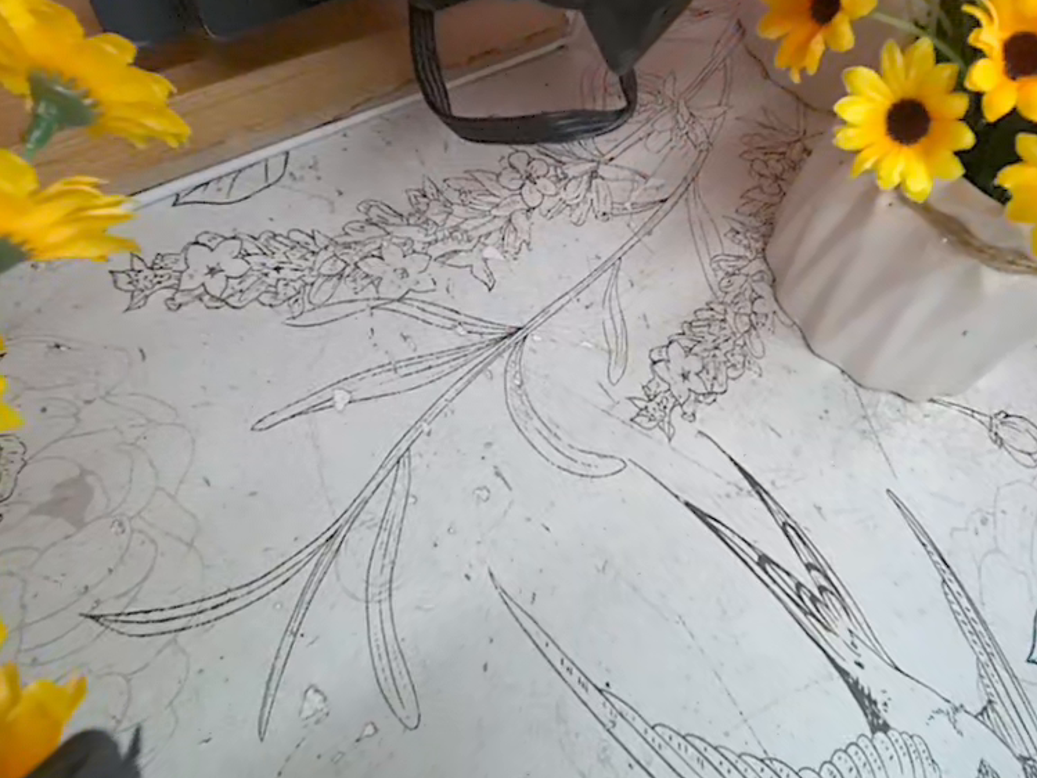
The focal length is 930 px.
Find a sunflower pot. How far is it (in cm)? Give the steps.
Pixel: (921, 292)
Edge pixels: (783, 199), (1016, 350)
Apparent span = √((1016 − 783)² + (350 − 199)²) = 278 px
Actual span ≈ 8.6 cm
Distance = focal length × actual span ÷ apparent span = 930 × 8.6 ÷ 278 = 28.8 cm
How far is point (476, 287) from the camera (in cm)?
29.5
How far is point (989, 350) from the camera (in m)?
0.297
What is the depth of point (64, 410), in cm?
23.7
